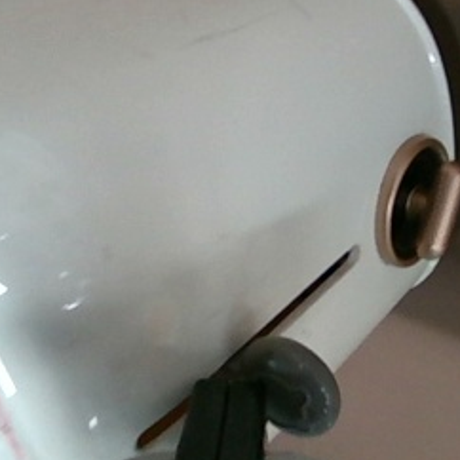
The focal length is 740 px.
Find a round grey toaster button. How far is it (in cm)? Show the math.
Position in the image: (297, 386)
Edge pixels: (251, 346), (332, 427)
Apparent size = √((332 - 251)² + (427 - 346)²) = 115 px
Physical size ≈ 2.4 cm
Distance from the camera = focal length × physical size / apparent size = 740 × 2.4 / 115 = 15.4 cm
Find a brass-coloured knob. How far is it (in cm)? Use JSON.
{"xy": [424, 204], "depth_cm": 21.4}
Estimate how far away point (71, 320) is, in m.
0.137
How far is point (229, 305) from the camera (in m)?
0.160
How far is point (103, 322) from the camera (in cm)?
14.0
